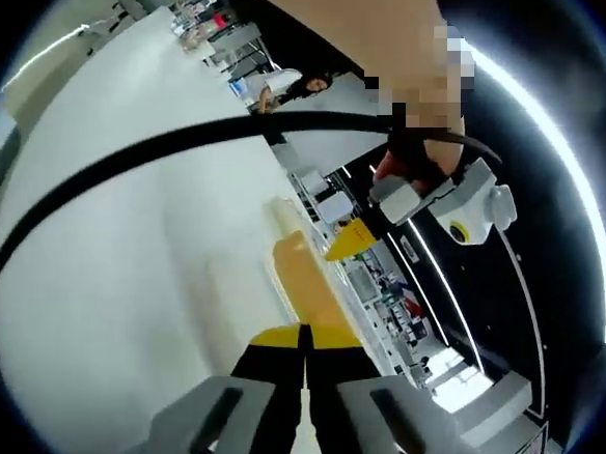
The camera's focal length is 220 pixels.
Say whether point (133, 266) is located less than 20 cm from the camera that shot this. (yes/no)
yes
